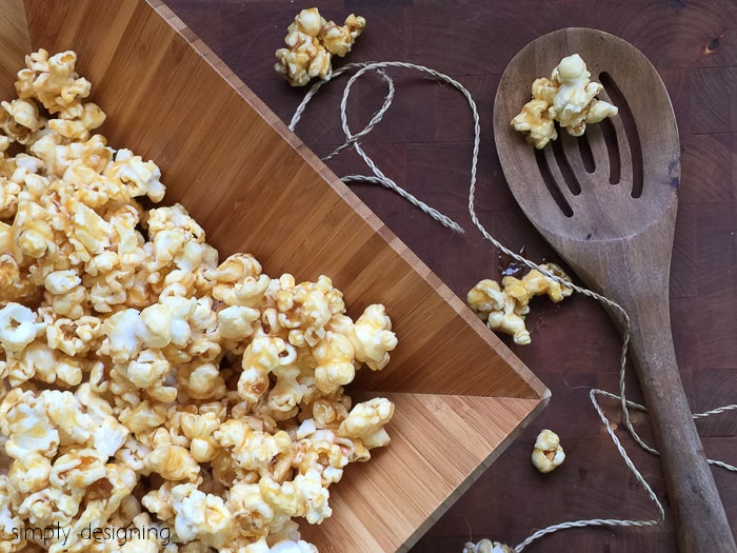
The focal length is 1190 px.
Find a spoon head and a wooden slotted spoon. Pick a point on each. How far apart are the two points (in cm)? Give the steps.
Spoon head: at (605, 151), depth ≈ 44.3 cm
Wooden slotted spoon: at (620, 235), depth ≈ 43.9 cm
Gap in the image plane ≈ 3.2 cm
Depth gap = 44.3 − 43.9 = 0.4 cm
Straight-line distance = √(gap in the image plane² + depth gap²) = √(3.2² + 0.4²) = 3.2 cm
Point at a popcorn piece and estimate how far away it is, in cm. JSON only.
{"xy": [562, 103], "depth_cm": 42.7}
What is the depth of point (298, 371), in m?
0.379
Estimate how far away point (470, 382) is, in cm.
38.1
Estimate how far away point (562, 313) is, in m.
0.442
